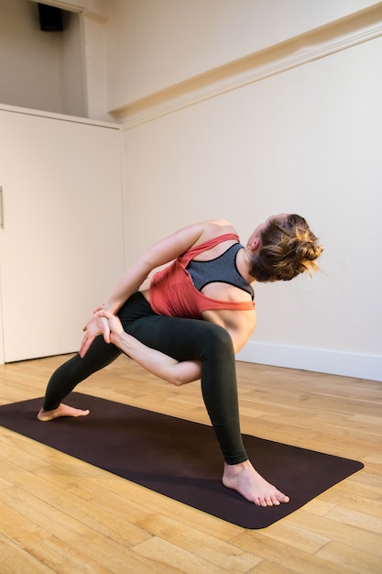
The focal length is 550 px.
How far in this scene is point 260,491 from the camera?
155cm

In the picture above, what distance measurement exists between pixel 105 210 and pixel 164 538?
343 centimetres

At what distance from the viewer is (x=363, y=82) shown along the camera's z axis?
9.93 ft

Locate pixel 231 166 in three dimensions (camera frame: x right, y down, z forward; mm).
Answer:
(273, -817, 3744)

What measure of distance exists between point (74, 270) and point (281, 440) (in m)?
2.66

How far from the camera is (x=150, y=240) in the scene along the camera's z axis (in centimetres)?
445

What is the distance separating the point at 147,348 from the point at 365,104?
202 cm

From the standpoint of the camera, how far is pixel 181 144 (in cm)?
409

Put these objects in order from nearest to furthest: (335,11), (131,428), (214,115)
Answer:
(131,428), (335,11), (214,115)

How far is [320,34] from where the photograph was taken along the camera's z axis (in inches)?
126

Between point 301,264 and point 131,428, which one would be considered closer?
point 301,264

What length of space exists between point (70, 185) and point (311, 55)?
2.03 meters

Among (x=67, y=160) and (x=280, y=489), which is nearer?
(x=280, y=489)

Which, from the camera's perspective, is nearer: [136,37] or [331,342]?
[331,342]

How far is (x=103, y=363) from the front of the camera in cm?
210

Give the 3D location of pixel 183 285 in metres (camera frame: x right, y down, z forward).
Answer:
(-0.02, 0.00, 1.84)

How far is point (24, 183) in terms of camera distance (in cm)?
404

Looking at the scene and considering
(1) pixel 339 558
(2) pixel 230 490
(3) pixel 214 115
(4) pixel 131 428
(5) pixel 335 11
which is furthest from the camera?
(3) pixel 214 115

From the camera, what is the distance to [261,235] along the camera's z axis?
168cm

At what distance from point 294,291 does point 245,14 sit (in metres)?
1.79

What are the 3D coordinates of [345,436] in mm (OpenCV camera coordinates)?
(590, 567, 2104)

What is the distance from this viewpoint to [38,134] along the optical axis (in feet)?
13.4

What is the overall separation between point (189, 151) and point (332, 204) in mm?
1278
